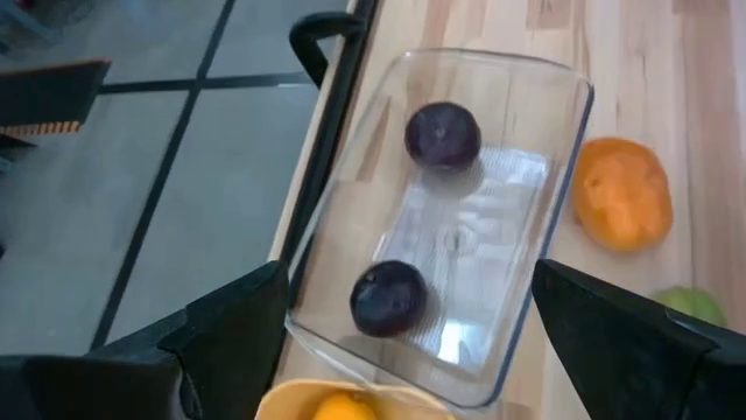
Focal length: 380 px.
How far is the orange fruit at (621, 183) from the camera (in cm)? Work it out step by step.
True size ≈ 8.2 cm
Endpoints: (621, 139), (621, 250)
Size in pixels = 250 - 139 = 111 px
Depth = focal length * true size / size in pixels = 380 * 8.2 / 111 = 28.1 cm
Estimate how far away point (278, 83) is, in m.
1.707
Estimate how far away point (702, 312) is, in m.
0.236
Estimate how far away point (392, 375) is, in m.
0.316
